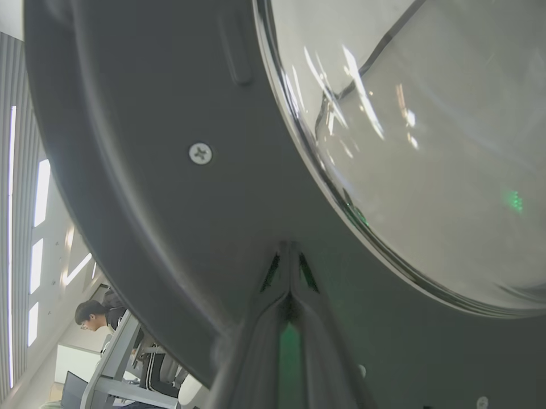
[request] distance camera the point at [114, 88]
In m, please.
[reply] 0.10 meters
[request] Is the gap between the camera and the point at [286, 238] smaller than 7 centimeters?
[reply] no
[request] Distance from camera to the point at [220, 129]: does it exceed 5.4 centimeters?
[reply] yes
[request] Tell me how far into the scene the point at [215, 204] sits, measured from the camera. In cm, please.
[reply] 11 centimeters
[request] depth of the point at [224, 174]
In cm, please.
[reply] 11 centimeters
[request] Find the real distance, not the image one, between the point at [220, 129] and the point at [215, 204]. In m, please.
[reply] 0.03 meters
